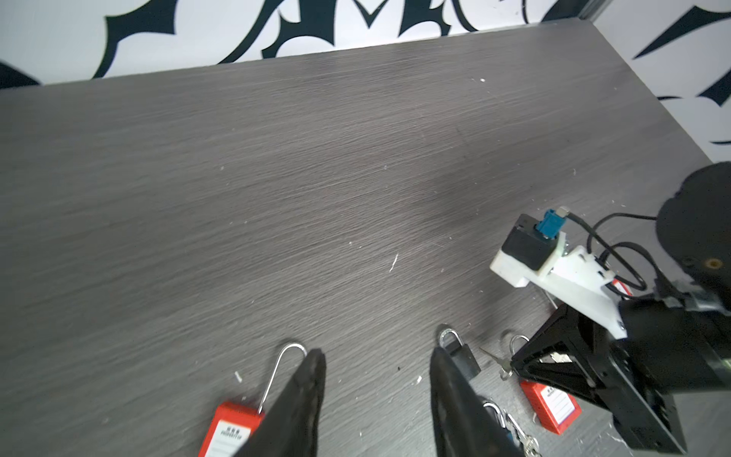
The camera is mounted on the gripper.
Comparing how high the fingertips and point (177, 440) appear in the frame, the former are higher.
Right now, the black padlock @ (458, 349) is 0.22 metres from the gripper tips.
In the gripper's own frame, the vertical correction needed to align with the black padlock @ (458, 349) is 0.16 metres down.
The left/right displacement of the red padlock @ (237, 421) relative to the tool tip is 0.11 metres to the left.
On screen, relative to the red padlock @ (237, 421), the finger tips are higher.
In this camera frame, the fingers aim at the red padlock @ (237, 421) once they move down.
